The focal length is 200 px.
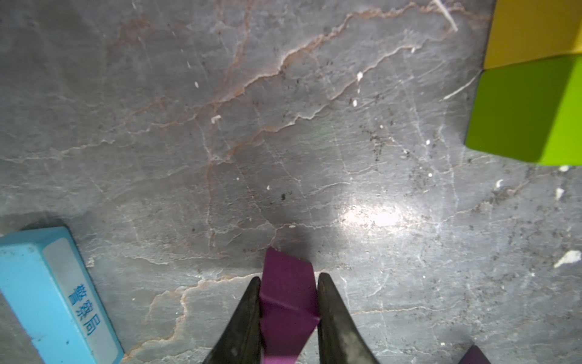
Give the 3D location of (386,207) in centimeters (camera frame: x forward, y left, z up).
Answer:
(9.8, -4.7, -1.5)

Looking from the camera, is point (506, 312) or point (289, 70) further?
point (506, 312)

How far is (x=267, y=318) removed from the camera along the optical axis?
0.07 metres

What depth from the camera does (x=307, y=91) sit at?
3.31 inches

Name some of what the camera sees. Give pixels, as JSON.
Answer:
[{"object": "glossy purple wedge", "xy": [288, 302]}]

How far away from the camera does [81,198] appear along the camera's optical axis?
98 millimetres

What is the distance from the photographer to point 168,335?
12.2cm

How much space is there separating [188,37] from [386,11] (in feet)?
0.25

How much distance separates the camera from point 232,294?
0.370ft

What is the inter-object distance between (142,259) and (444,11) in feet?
0.56

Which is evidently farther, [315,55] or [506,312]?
[506,312]

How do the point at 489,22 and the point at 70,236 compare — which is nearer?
the point at 489,22

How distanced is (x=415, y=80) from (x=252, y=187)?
8.1 centimetres

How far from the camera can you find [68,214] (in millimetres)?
101

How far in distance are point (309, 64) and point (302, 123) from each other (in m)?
0.02

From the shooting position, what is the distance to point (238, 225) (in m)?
0.10

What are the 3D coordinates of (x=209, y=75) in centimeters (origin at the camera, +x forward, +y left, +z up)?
(8.3, 3.3, 3.8)

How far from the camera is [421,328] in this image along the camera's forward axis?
0.12m
